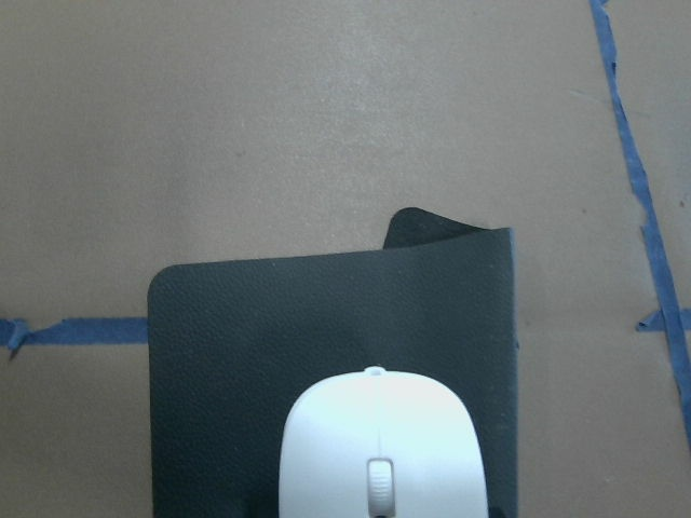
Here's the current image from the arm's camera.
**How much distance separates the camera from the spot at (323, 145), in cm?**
roughly 23 centimetres

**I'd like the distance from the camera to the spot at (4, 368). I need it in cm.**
roughly 18 centimetres

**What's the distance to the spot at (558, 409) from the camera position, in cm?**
roughly 21 centimetres

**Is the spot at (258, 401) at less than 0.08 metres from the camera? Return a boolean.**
false

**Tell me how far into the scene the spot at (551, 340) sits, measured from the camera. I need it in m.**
roughly 0.22 metres

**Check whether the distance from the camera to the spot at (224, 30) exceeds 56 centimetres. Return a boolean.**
false

